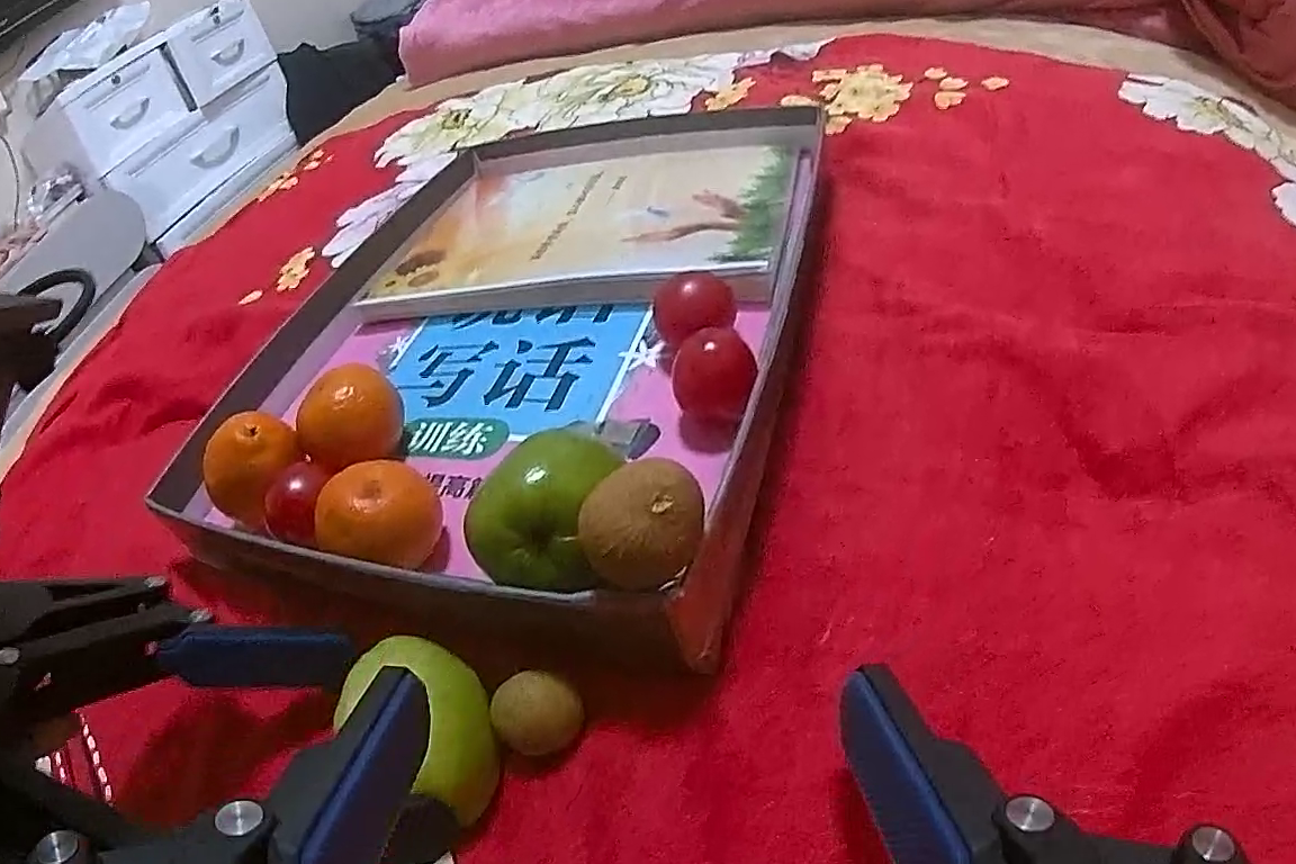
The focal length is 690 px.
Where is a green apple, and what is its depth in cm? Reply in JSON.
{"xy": [524, 510], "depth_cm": 15.4}
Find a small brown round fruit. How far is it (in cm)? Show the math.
Pixel: (644, 514)
Opposite edges: (641, 460), (641, 591)
Size in pixels = 591 − 460 = 131 px
True size ≈ 2.6 cm
Depth = focal length × true size ÷ size in pixels = 690 × 2.6 ÷ 131 = 13.7 cm
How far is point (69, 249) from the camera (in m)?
0.91
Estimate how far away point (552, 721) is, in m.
0.16
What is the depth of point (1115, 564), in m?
0.14
